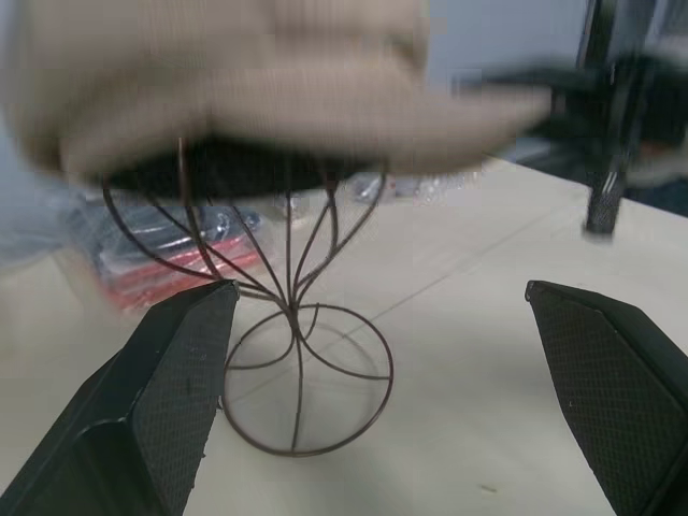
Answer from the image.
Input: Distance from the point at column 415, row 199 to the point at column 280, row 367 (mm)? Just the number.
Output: 381
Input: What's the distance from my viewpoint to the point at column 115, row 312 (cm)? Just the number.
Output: 47.3
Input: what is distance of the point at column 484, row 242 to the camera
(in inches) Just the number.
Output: 22.6
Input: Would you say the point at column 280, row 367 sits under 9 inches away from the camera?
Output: no
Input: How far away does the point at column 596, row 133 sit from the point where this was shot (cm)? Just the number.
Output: 19.1
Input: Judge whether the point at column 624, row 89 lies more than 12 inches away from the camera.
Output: no
